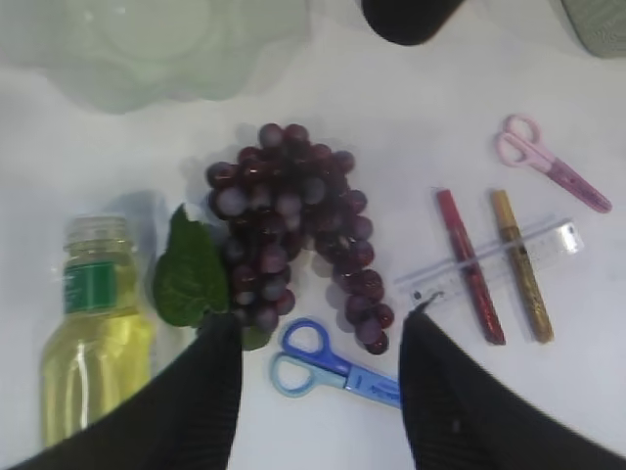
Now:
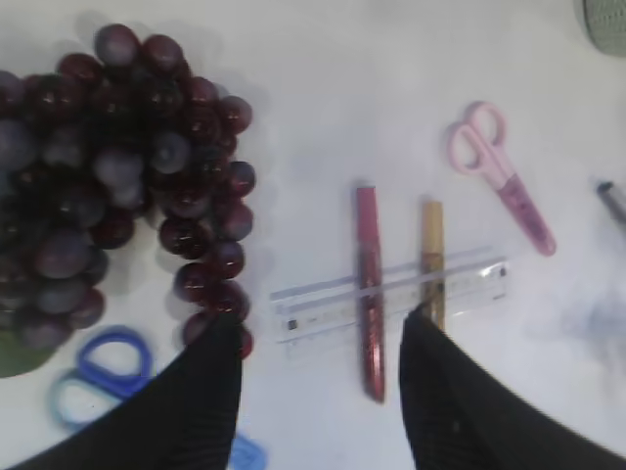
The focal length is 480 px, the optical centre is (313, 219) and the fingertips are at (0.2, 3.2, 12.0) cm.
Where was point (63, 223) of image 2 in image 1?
[266, 241]
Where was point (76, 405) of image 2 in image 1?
[287, 375]
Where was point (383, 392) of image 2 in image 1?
[502, 335]
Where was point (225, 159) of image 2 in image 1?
[346, 189]
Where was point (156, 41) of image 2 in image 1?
[291, 128]
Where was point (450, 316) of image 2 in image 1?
[538, 271]
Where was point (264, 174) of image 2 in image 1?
[371, 195]
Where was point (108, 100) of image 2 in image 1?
[273, 168]
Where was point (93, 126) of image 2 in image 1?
[270, 183]
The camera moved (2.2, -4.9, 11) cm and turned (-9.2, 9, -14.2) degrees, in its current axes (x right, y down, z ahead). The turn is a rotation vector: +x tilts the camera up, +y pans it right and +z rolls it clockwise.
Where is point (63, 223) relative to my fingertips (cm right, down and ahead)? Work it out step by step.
Match in image 1: (266, 241)
Lens distortion: small
Without the rotation = (266, 241) rotated by (9.2, -9, 14.2) degrees = (194, 142)
Shift in x = 194 - 63 = 131 px
Pixels from centre = 194 - 313 = -119 px
Depth = (focal length × move right - pixels from centre × move ahead) / shift = (480 × 2.2 - (-119) × 11) / 131 = (1056 - (-1309)) / 131 = 2365 / 131 = 18.1 cm
Right of the camera = (x - centre x) × depth / focal length = (63 - 313) × 18.1 / 480 = -9.4 cm
Down from the camera = (y - centre y) × depth / focal length = (223 - 219) × 18.1 / 480 = 0.2 cm
Offset = (right, down, depth) - fingertips = (-9.4, 0.2, 18.1) - (0.2, 3.2, 12.0) = (-9.6, -3.0, 6.1) cm
Would the fingertips close on that exact spot? no
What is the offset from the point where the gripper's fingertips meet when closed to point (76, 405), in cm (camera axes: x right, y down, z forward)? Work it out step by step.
Match in image 1: (287, 375)
Lens distortion: small
Without the rotation = (287, 375) rotated by (9.2, -9, 14.2) degrees = (185, 277)
Shift in y = 277 - 405 = -128 px
Pixels from centre = 277 - 219 = 58 px
Depth = (focal length × move down - pixels from centre × move ahead) / shift = (480 × (-4.9) - 58 × 11) / (-128) = (-2352 - 638) / (-128) = -2990 / (-128) = 23.4 cm
Right of the camera ≈ -11.4 cm
Down from the camera ≈ 9.0 cm
Offset = (right, down, depth) - fingertips = (-11.4, 9.0, 23.4) - (0.2, 3.2, 12.0) = (-11.6, 5.8, 11.4) cm
Would the fingertips close on that exact spot? no
